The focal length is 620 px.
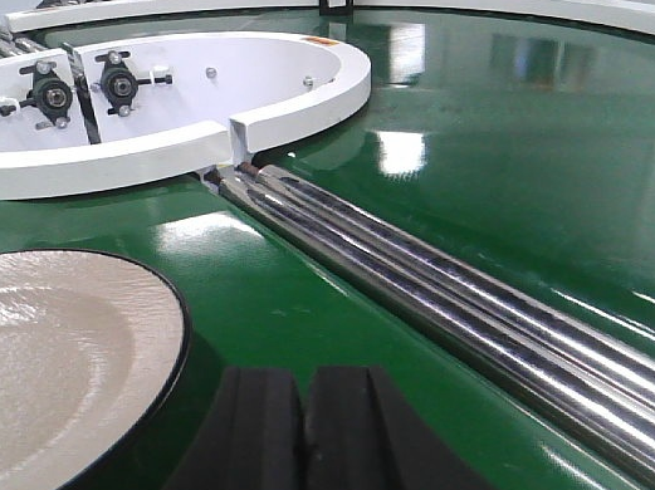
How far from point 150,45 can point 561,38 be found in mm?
675

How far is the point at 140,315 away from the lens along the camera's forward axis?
32.6cm

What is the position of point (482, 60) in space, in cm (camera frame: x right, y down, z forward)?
(23.0, -27.5, 94.6)

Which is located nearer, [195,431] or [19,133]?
[195,431]

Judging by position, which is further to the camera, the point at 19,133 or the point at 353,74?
the point at 19,133

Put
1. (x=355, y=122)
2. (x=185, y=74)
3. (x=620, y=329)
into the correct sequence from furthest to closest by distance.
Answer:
(x=185, y=74), (x=355, y=122), (x=620, y=329)

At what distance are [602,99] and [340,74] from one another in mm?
307

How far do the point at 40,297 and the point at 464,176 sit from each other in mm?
373

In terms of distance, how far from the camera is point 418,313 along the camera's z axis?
0.395 m

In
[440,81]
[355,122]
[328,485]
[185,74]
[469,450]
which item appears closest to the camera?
[328,485]

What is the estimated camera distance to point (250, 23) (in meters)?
1.375

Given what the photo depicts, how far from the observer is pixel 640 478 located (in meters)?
0.277

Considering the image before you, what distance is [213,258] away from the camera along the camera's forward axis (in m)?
0.456

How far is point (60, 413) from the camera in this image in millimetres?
295

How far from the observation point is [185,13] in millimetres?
1507

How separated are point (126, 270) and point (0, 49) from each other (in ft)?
3.622

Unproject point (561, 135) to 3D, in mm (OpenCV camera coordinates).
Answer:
(237, -112, 650)

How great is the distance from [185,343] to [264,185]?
0.307 metres

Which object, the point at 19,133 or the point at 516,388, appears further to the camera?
the point at 19,133

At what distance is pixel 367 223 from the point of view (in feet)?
1.648

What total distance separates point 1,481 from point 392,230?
12.45 inches

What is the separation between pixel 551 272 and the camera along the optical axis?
42.3 centimetres

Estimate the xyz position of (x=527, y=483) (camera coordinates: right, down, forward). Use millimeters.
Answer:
(86, 103, 275)
